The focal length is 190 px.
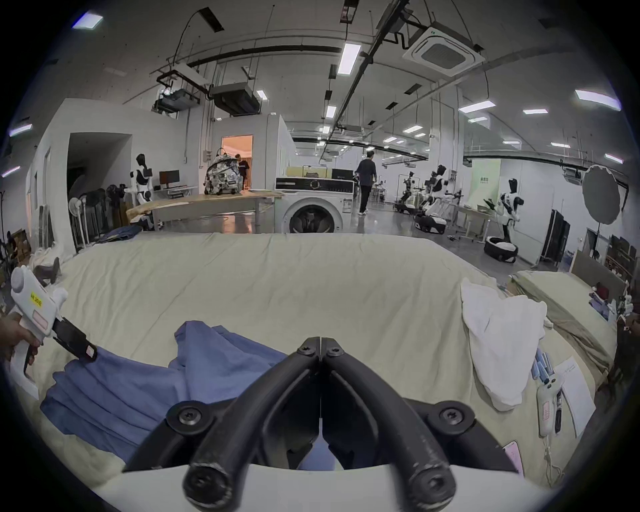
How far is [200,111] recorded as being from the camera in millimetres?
4012

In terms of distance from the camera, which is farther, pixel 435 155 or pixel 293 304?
pixel 435 155

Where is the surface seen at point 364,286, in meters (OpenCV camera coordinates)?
(0.117, 0.079, 0.483)

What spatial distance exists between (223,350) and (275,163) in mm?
6412

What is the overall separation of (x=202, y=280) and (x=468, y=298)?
0.74 m

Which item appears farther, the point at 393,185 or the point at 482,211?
the point at 393,185

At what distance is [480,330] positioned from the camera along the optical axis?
0.28 metres

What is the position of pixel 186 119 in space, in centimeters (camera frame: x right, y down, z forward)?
(-423.6, -434.8, 395.2)

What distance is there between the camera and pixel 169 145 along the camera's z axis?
12.522 feet

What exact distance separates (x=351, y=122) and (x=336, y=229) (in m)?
8.14

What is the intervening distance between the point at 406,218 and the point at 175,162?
7.42 metres

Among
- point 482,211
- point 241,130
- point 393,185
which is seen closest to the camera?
point 482,211

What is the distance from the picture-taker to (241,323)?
33.3 cm

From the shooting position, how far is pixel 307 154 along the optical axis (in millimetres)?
7381

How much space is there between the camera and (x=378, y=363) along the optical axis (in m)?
0.27

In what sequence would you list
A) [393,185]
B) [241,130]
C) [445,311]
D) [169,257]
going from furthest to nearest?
[393,185] > [241,130] > [169,257] > [445,311]

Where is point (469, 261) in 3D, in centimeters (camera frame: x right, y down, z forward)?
(232.7, 8.8, 234.7)

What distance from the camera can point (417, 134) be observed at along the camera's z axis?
246.79 inches

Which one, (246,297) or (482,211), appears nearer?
(246,297)

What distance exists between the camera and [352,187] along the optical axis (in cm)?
135.5

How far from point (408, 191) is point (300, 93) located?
20.156 feet

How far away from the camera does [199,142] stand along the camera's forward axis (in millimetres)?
4420

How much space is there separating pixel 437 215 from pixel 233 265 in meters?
4.54
